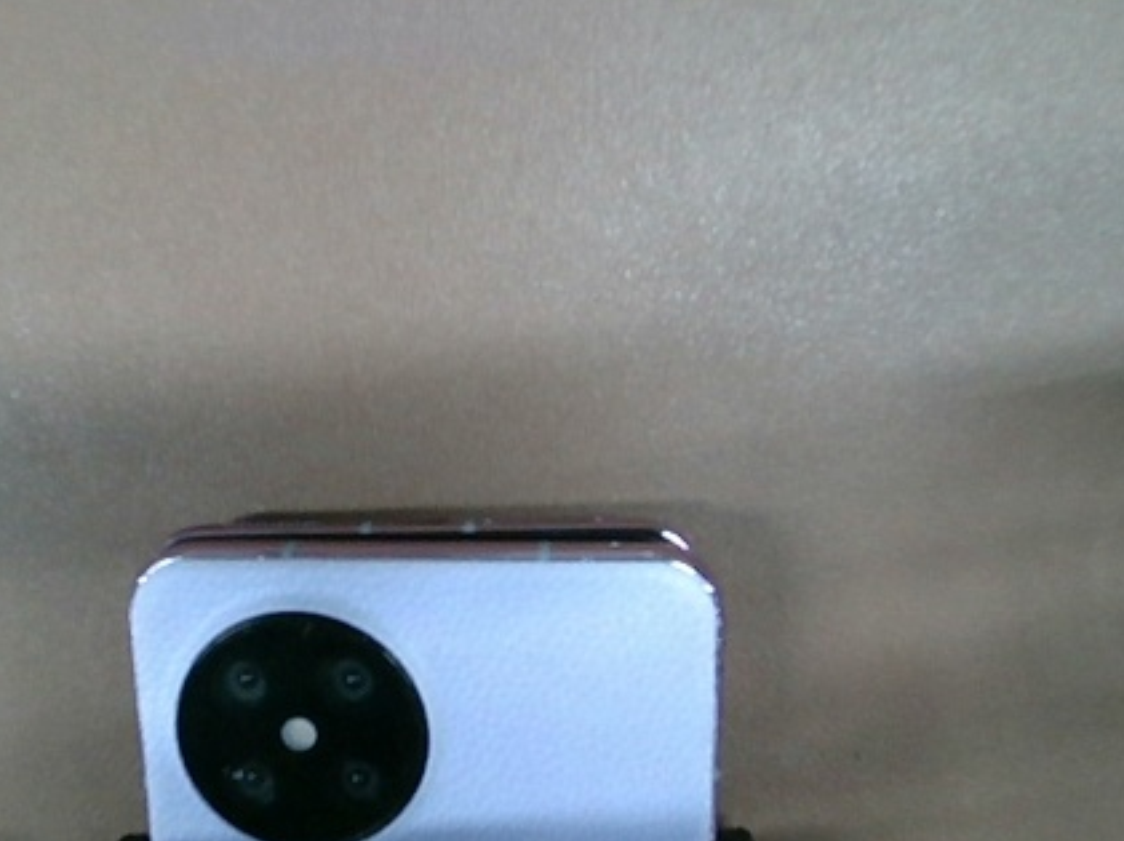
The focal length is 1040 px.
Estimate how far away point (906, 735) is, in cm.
14.9
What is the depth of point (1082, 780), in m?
0.149
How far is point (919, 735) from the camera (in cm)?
14.9
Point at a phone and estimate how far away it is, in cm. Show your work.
Position in the image: (431, 730)
Endpoints: (150, 819), (714, 819)
Span in pixels = 714 − 150 = 564 px
Actual span ≈ 7.1 cm
Distance from the camera = focal length × actual span ÷ span in pixels = 1040 × 7.1 ÷ 564 = 13.1 cm
